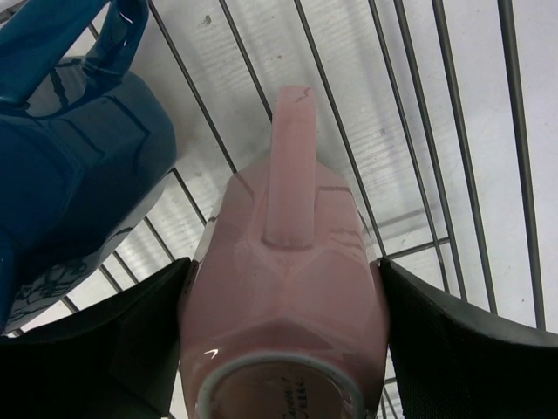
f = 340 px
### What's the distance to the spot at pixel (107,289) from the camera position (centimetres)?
24.8 centimetres

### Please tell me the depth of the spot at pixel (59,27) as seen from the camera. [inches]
3.8 inches

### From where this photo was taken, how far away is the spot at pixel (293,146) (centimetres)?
12.5 centimetres

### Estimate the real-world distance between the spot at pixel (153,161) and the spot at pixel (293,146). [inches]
2.6 inches

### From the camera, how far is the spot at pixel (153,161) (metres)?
0.151 metres

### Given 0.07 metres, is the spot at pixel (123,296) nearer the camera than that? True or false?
false

